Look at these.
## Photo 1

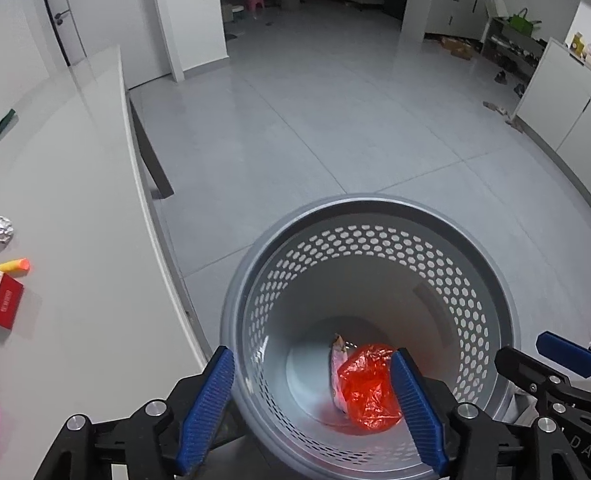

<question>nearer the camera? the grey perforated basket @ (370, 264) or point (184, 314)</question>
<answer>point (184, 314)</answer>
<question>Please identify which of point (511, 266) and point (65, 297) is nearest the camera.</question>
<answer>point (65, 297)</answer>
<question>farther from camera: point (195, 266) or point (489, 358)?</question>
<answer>point (195, 266)</answer>
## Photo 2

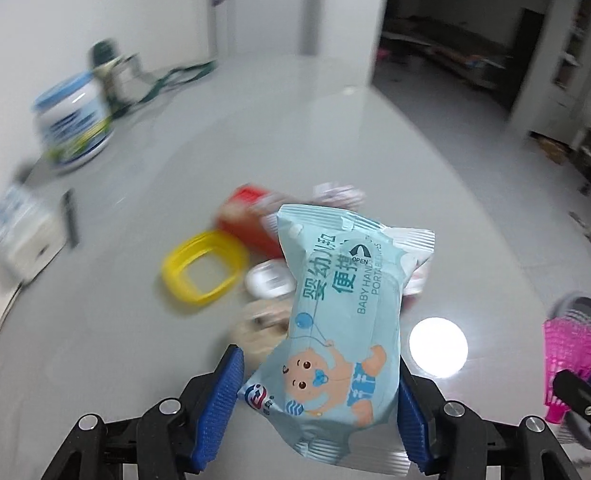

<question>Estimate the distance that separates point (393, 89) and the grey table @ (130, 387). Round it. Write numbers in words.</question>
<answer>one hundred thirty-two inches</answer>
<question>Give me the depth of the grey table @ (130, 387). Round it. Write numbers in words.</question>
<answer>eight inches</answer>
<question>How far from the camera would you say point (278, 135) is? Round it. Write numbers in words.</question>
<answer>eighteen inches</answer>
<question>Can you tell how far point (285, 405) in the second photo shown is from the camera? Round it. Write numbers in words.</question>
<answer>three inches</answer>
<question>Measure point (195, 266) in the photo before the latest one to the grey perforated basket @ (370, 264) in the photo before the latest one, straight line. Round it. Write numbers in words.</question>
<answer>thirty-three inches</answer>
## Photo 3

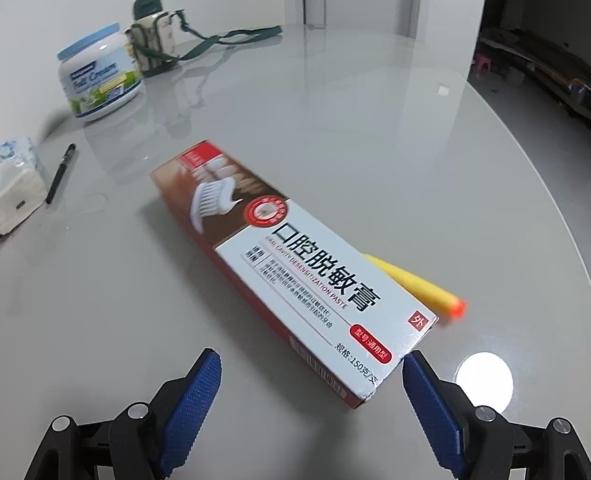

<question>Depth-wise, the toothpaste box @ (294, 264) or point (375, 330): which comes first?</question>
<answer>point (375, 330)</answer>
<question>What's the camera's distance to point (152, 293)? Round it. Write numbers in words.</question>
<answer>seven inches</answer>
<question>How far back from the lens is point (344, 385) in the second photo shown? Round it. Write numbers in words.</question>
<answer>three inches</answer>
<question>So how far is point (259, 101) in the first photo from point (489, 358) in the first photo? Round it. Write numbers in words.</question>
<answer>seventy inches</answer>
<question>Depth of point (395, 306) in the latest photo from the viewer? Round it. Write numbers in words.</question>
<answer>five inches</answer>
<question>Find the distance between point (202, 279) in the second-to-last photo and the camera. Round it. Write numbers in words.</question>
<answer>eleven inches</answer>
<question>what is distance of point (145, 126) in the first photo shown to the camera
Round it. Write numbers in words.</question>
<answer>sixty-two inches</answer>
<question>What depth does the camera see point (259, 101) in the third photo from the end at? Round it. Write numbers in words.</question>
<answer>sixty-five inches</answer>
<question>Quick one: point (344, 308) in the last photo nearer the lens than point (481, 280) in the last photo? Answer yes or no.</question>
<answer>yes</answer>
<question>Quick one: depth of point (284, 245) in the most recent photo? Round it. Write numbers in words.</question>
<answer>six inches</answer>
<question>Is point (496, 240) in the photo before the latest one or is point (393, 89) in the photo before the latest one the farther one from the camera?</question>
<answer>point (393, 89) in the photo before the latest one</answer>
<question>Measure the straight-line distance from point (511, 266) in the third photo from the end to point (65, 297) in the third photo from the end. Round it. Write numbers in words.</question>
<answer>fifty-five inches</answer>
